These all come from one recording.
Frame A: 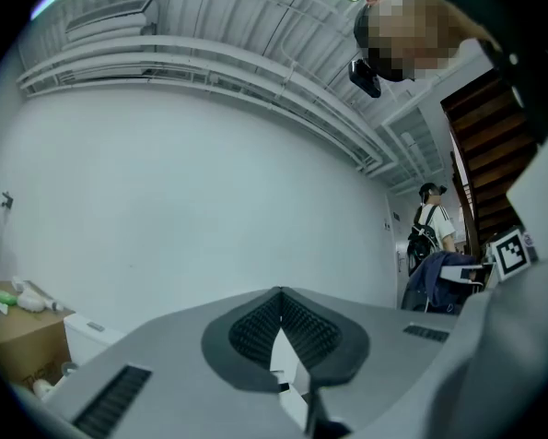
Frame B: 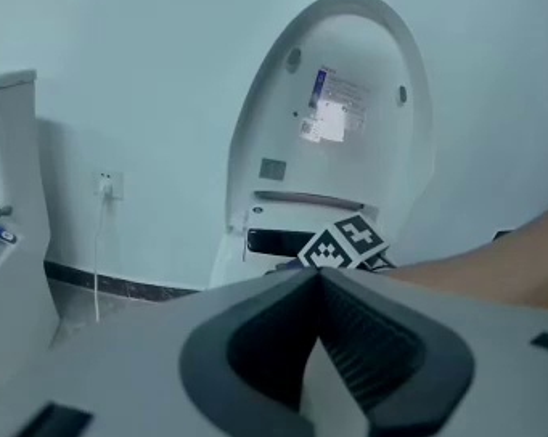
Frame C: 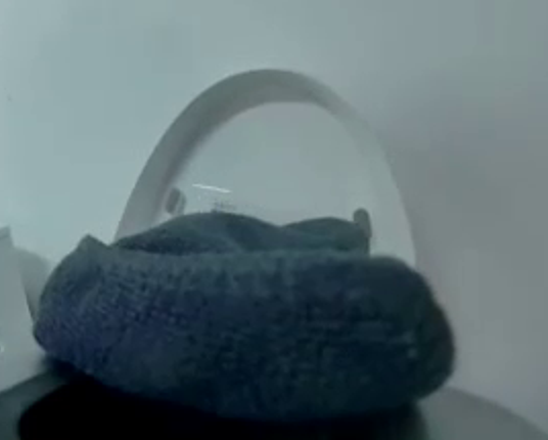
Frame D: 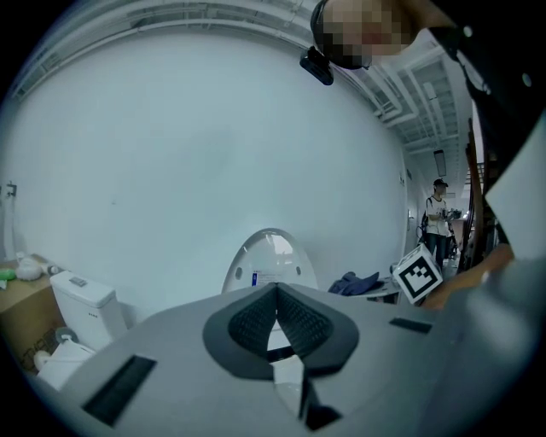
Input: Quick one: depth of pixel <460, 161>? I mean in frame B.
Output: That's 26.1in.
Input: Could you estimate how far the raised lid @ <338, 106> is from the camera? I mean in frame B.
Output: Its depth is about 17.5in.
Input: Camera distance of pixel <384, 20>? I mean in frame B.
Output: Depth: 14.0in.
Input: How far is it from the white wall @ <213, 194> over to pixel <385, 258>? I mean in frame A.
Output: It comes to 78.8in.
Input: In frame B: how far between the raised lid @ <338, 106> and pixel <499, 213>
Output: Best guess: 42.1in.
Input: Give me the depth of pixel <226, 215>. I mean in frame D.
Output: Roughly 20.0in from the viewpoint.
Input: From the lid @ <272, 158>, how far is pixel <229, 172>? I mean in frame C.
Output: 2.5in or so.
